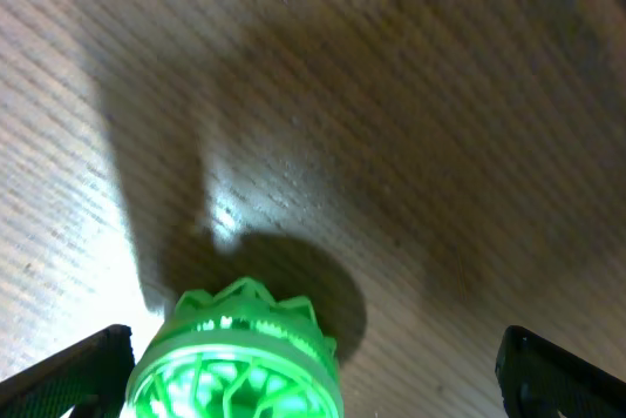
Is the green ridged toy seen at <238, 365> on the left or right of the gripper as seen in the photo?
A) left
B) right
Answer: A
